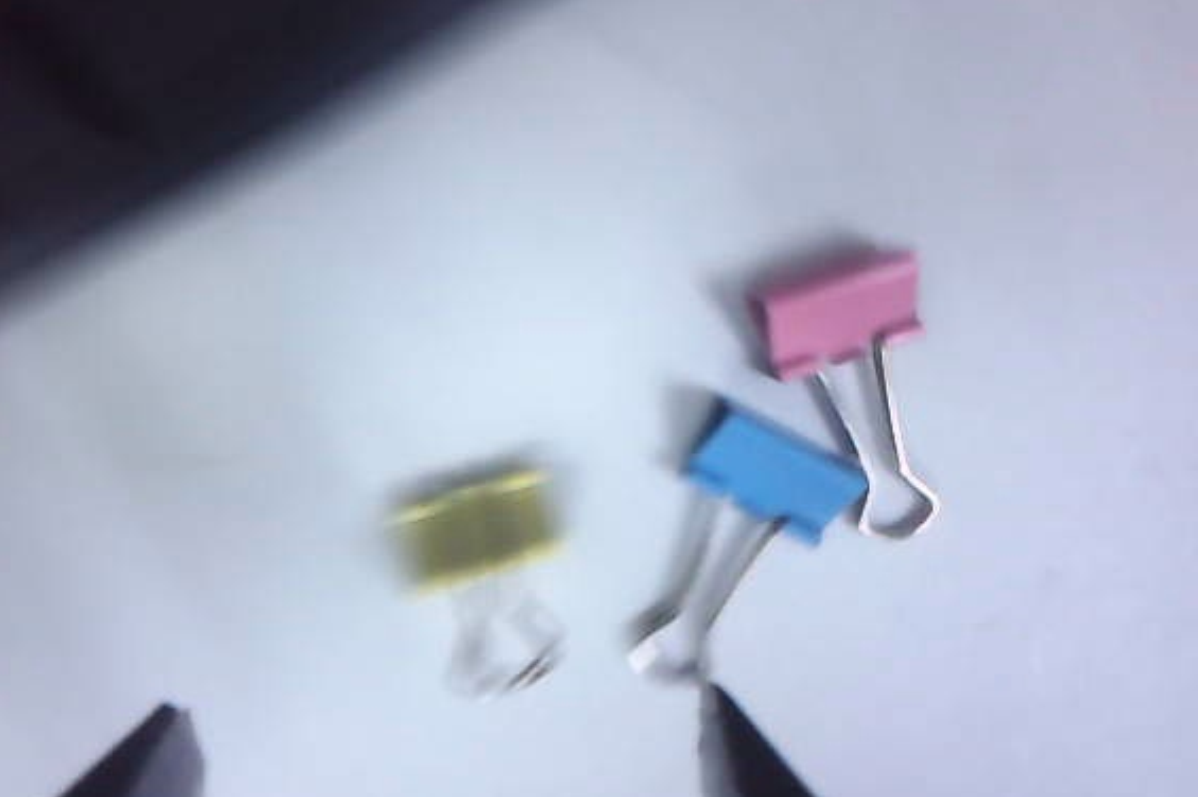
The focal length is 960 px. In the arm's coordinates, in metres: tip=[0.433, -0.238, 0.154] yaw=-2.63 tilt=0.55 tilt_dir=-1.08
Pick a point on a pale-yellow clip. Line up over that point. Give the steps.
Pale-yellow clip: at (473, 528)
Going straight down, the gripper lands at: (473, 581)
Offset right in the image ≈ 0.000 m
Offset up in the image ≈ 0.008 m
Image right, in the arm's axes = (cos(yaw), sin(yaw)) = (cos(-2.63), sin(-2.63)) = (-0.872, -0.490)
Image up, in the arm's axes = (-sin(yaw), cos(yaw)) = (0.490, -0.872)
Move = offset right * image right + offset up * image up = 0.000 * (-0.872, -0.490) + 0.008 * (0.490, -0.872) = (0.004, -0.007) m
Target = tip + move = (0.433, -0.238) + (0.004, -0.007) = (0.437, -0.245) m
Length of the move = sqrt(0.004^2 + (-0.007)^2) = 0.008 m
Lined up already (within 0.02 m)? 0.008 < 0.02, so yes
